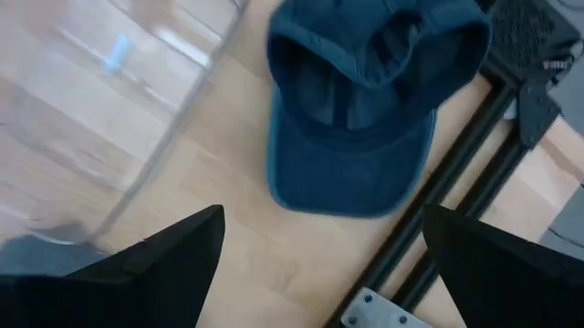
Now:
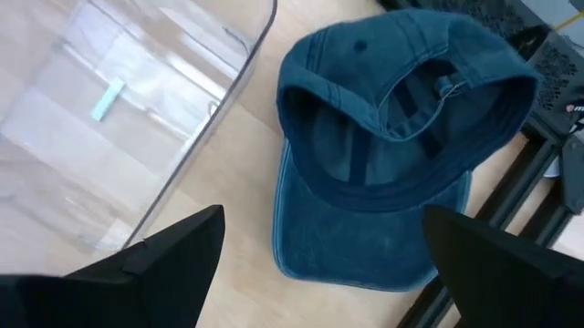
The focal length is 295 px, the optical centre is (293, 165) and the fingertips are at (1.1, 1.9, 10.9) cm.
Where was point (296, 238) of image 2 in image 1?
[288, 176]
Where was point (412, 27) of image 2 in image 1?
out of view
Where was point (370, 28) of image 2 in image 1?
out of view
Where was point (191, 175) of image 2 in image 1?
[194, 122]
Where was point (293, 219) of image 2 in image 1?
[284, 159]
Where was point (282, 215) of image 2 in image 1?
[275, 156]
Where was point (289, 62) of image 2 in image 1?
[275, 15]
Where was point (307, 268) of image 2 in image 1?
[299, 201]
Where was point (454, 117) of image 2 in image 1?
[425, 64]
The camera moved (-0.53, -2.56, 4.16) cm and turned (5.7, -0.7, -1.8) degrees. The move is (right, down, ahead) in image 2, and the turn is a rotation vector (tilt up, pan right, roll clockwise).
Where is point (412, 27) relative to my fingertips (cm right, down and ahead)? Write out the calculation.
Same point in image 1: out of view, so can't triangulate
Depth ≈ 24.0 cm
Right of the camera = (x - centre x) · depth / focal length = (412 - 293) · 24.0 / 295 = 9.7 cm
Down from the camera = (y - centre y) · depth / focal length = (27 - 165) · 24.0 / 295 = -11.2 cm
From the fingertips = (right, down, depth) - fingertips = (9.7, -11.2, 24.0) - (1.1, 1.9, 10.9) = (8.6, -13.1, 13.1) cm
If I closed now, would that point be between the fingertips? no
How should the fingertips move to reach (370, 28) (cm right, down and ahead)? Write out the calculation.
Same point in image 1: out of view, so can't triangulate
Depth ≈ 24.8 cm
Right of the camera ≈ 6.6 cm
Down from the camera ≈ -11.6 cm
From the fingertips = (right, down, depth) - fingertips = (6.6, -11.6, 24.8) - (1.1, 1.9, 10.9) = (5.5, -13.5, 13.9) cm
If I closed now, would that point be between the fingertips? no
